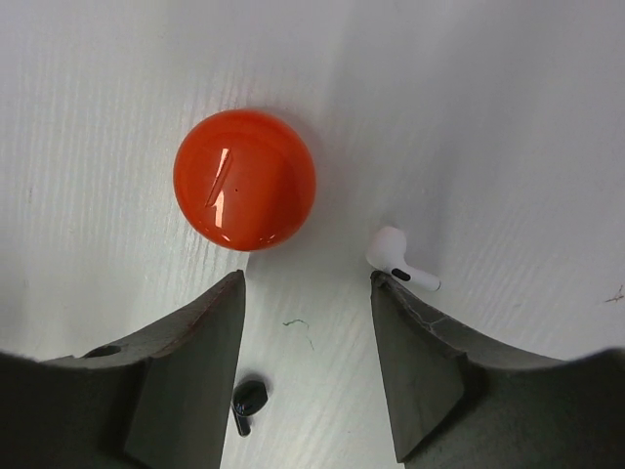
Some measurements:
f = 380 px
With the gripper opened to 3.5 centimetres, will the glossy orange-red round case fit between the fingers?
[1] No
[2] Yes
1
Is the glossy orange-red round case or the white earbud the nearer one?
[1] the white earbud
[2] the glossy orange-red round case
2
